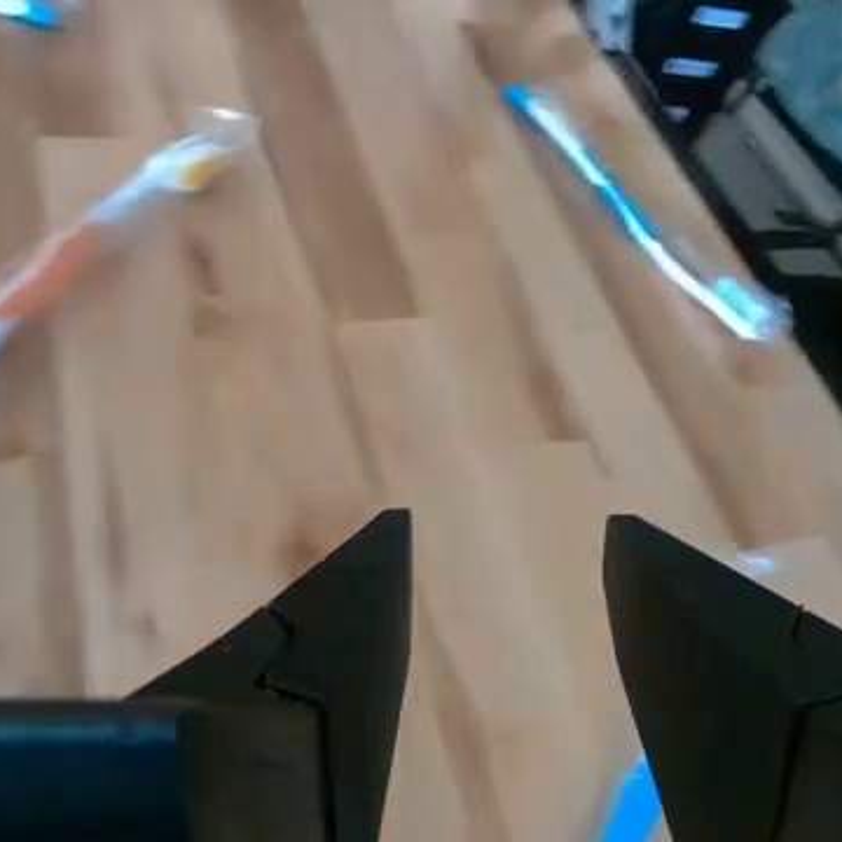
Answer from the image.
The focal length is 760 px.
What forward distance along the gripper's pointing direction separates the fingertips from the toothbrush at (751, 314)? Round it.
24 centimeters

sideways move needed to align with the toothbrush at (751, 314)? Round it.
right by 13 centimeters

